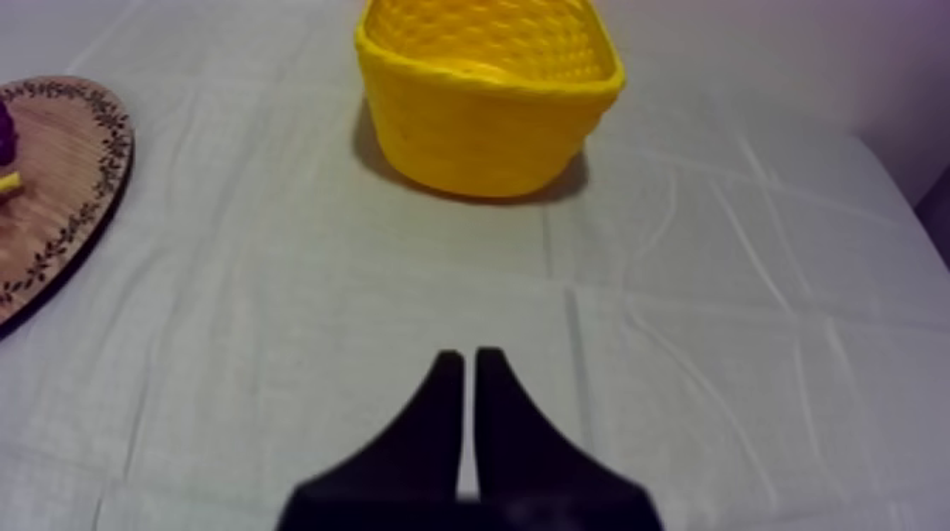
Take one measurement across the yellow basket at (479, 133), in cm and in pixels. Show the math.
True span ≈ 16.0 cm
Edge pixels: (366, 99), (615, 99)
Span in the image = 615 - 366 = 249 px
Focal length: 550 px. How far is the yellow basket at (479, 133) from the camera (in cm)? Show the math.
Distance = focal length · true span / span in the image = 550 · 16.0 / 249 = 35.3 cm
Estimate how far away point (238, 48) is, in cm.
45.5
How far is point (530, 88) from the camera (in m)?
0.301
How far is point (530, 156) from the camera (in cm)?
35.1
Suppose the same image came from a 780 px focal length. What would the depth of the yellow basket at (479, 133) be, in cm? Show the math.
Distance = focal length · true span / span in the image = 780 · 16.0 / 249 = 50.1 cm
